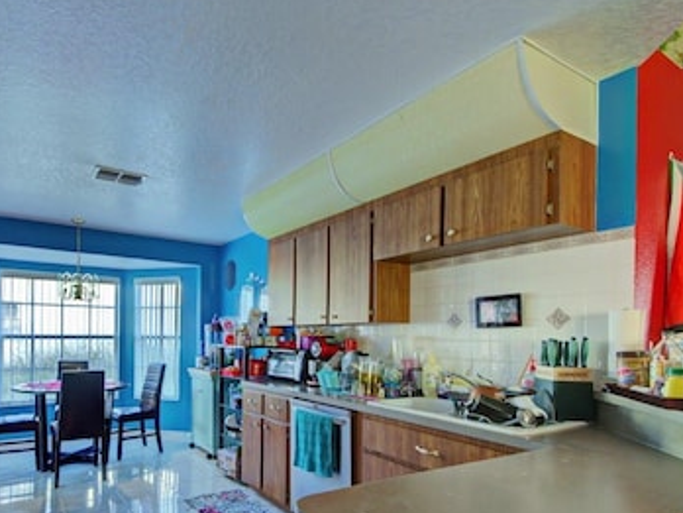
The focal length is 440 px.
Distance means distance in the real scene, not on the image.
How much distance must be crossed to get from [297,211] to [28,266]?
13.2 ft

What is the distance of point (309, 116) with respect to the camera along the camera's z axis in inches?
102

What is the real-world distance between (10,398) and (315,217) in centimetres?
450

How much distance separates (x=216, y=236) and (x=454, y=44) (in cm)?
383

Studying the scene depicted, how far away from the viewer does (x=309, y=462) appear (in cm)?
274

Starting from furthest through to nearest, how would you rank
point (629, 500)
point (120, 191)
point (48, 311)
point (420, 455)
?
point (48, 311) > point (120, 191) > point (420, 455) > point (629, 500)

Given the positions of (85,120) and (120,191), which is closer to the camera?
(85,120)

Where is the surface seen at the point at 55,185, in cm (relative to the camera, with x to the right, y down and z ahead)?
(-234, -57, 334)

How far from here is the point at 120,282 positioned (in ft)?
19.1

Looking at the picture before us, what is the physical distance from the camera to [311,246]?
359cm

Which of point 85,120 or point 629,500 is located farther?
point 85,120

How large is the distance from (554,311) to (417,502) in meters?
1.72

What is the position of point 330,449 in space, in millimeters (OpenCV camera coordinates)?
(-89, 1184, 2617)

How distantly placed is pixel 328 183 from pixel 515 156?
1187mm

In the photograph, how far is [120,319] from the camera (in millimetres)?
5753

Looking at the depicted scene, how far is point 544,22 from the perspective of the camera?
1987 mm

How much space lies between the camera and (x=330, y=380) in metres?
3.05

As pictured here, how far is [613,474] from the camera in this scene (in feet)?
4.18

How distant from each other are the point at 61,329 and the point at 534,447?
222 inches

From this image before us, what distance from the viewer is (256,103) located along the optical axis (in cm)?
238

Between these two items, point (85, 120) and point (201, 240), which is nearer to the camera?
point (85, 120)

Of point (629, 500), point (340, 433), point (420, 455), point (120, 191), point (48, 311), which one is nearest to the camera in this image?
point (629, 500)

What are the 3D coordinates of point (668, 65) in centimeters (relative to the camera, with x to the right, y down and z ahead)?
(142, -82, 249)
